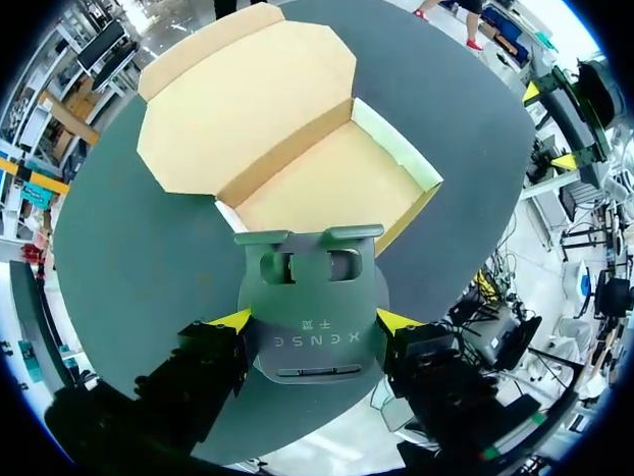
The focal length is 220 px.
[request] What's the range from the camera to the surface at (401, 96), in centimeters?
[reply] 25.2cm.
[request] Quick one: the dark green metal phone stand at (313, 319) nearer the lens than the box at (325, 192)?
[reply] Yes
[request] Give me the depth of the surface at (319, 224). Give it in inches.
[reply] I'd say 9.1in.
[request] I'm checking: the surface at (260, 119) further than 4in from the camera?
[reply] Yes
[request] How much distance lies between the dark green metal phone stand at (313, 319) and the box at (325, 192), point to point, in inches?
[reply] Roughly 6.7in in a straight line.
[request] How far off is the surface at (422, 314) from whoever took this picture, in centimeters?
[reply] Around 22.2cm.
